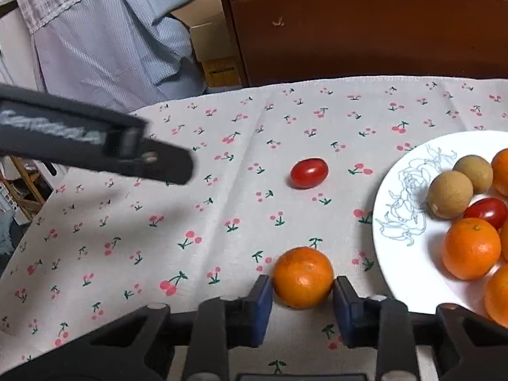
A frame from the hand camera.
Which direction word would mislead someone about where the loose cherry tomato at 309,172 is relative to the worktop at 216,107, right or left?

left

When rendering a z-buffer whose values increase with distance from the camera, which has the larger value, the loose cherry tomato at 309,172 or the worktop at 216,107?

the worktop

With two side-by-side cameras at this spot, which would have the smaller pixel offset between views: the loose cherry tomato at 309,172 or the worktop at 216,107?

the worktop

If the loose tangerine at 302,283 and the worktop at 216,107 traded places, would the loose tangerine at 302,283 then be on the left or right of the worktop at 216,107 in the photo?

left

